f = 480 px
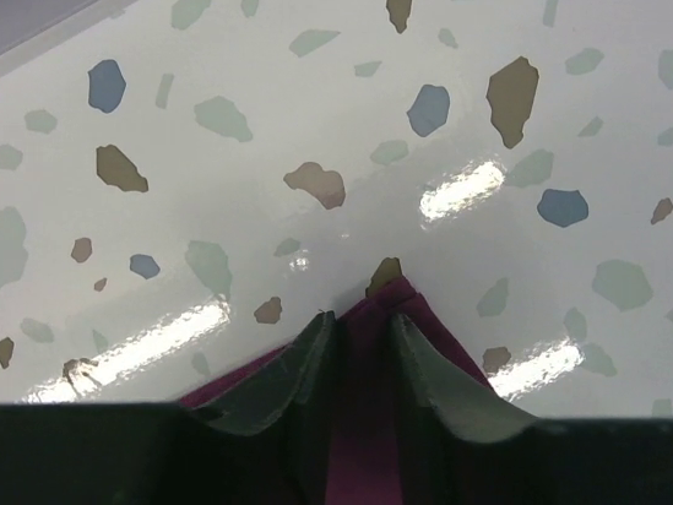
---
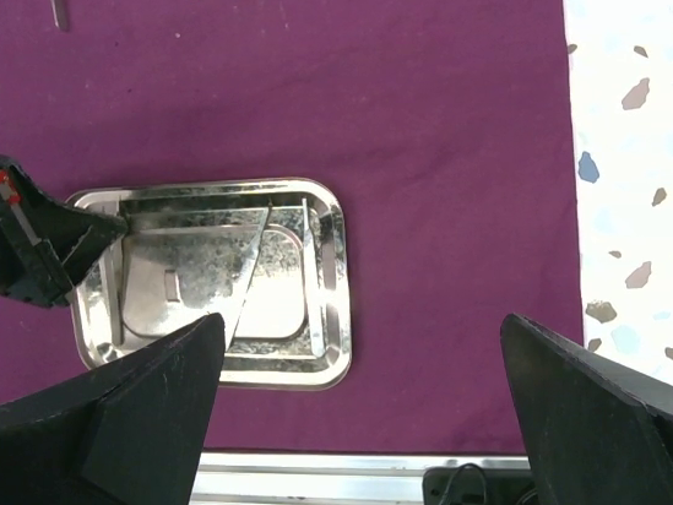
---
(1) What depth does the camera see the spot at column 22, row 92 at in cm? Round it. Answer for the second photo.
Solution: 41
